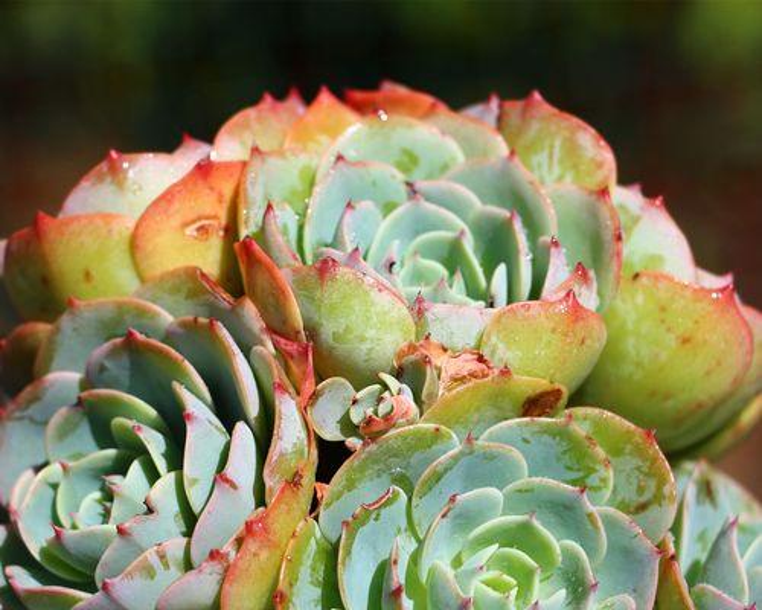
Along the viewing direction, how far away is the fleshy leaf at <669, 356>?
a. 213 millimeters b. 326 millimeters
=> b. 326 millimeters
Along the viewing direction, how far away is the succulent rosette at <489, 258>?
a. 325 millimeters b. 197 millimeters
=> a. 325 millimeters
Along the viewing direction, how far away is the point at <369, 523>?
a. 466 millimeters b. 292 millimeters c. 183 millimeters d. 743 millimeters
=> b. 292 millimeters
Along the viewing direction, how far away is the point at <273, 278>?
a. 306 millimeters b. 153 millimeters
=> a. 306 millimeters
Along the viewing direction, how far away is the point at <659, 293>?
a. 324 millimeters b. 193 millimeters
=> a. 324 millimeters
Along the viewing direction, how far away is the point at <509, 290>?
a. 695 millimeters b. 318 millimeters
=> b. 318 millimeters
